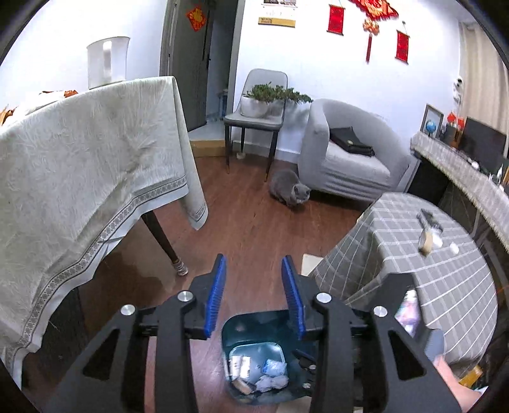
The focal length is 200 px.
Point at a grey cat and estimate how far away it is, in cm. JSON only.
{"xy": [289, 191], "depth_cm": 112.6}
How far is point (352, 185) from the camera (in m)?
1.112
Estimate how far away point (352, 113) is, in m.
1.303
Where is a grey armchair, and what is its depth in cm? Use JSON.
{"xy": [347, 156], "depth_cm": 109.0}
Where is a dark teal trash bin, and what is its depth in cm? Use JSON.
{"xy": [242, 330], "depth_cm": 47.3}
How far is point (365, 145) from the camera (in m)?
1.166
